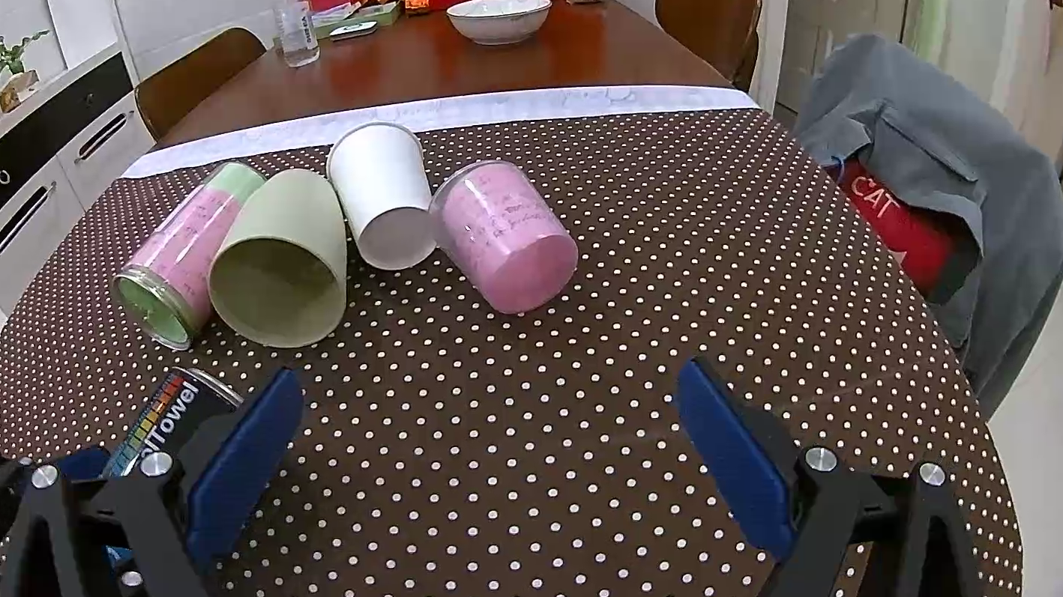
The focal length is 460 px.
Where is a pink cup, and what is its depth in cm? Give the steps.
Location: (492, 223)
Opposite edges: (453, 174), (552, 297)
Size in the image = √((552 - 453)² + (297 - 174)²) = 158 px
True size ≈ 8.8 cm
Depth = focal length · true size / size in the image = 460 · 8.8 / 158 = 25.6 cm
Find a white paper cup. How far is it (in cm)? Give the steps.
Location: (375, 165)
Opposite edges: (345, 212), (427, 179)
Size in the image = √((427 - 345)² + (212 - 179)²) = 88 px
True size ≈ 5.6 cm
Depth = focal length · true size / size in the image = 460 · 5.6 / 88 = 29.3 cm
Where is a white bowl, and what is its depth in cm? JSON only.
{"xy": [496, 20], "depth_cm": 63.2}
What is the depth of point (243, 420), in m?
0.08
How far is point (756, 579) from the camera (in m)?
0.12
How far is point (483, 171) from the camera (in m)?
0.26
